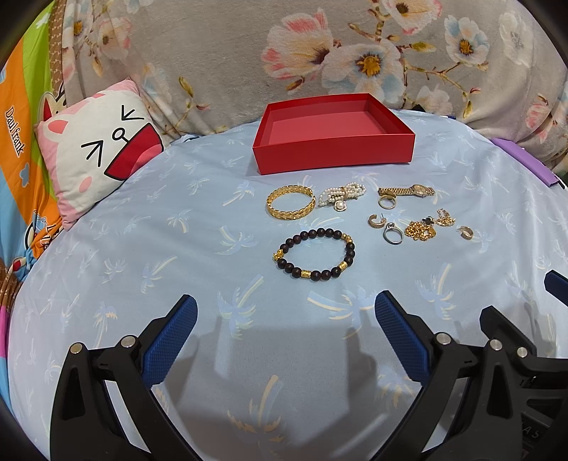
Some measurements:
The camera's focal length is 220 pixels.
1. Pixel x=362, y=260 or pixel x=254, y=370, which one's closer?
Pixel x=254, y=370.
2. Which is closer to the camera if you compare pixel x=312, y=372 and pixel x=200, y=282?
Pixel x=312, y=372.
3. When you look at this picture and think about how far things are from the camera, which would you say is nearer, pixel x=298, y=407 or pixel x=294, y=362?
Pixel x=298, y=407.
4. distance camera pixel x=157, y=312
Use metres. No need to be exact.
0.16 m.
